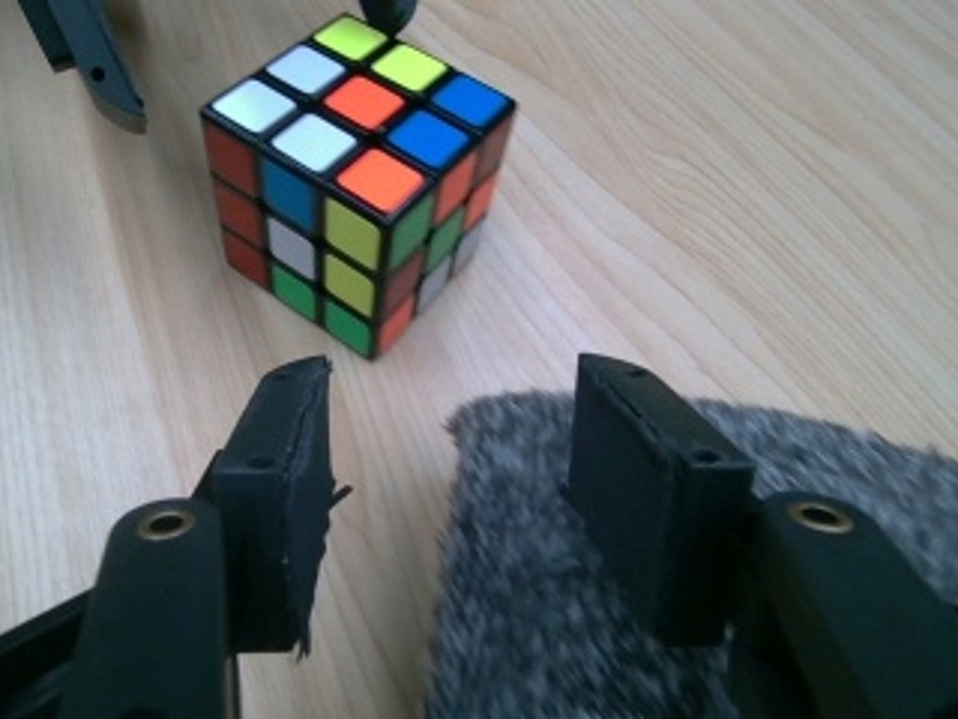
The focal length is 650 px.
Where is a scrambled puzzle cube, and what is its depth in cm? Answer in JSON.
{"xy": [354, 139], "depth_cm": 14.9}
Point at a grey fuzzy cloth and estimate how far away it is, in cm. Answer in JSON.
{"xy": [543, 651], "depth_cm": 12.3}
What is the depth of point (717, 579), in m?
0.074
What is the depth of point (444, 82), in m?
0.162
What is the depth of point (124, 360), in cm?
17.7
